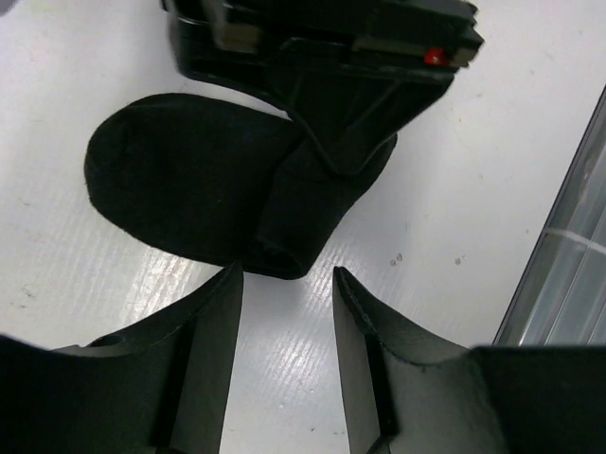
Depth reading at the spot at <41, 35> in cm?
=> 19.8cm
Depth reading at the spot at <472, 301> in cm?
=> 23.8cm
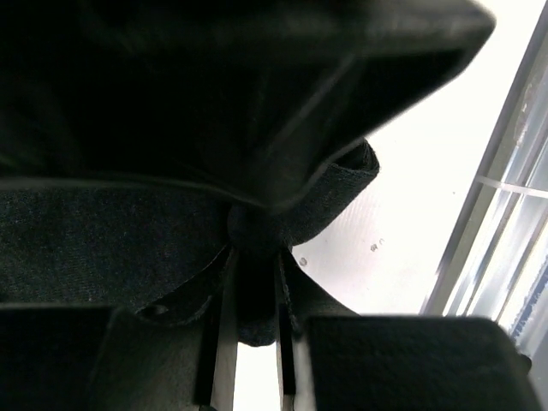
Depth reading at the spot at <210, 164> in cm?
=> 7.4cm
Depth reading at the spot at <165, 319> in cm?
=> 6.4cm
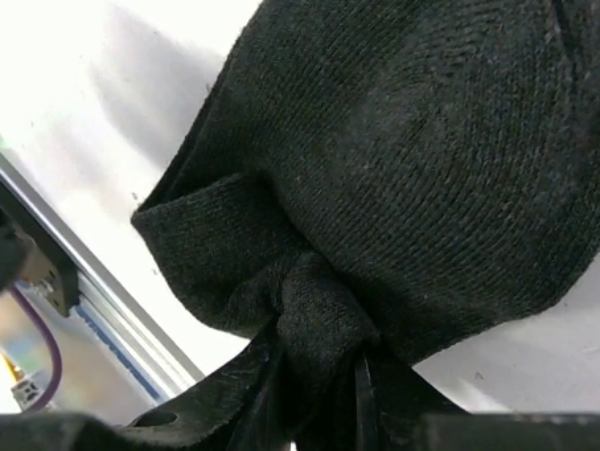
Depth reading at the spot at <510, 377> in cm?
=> 12.4cm
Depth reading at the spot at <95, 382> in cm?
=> 43.9cm
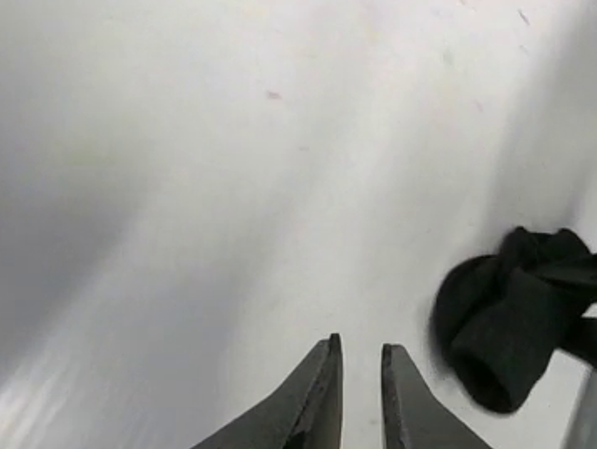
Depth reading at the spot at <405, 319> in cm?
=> 29.1cm
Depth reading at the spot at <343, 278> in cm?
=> 26.9cm
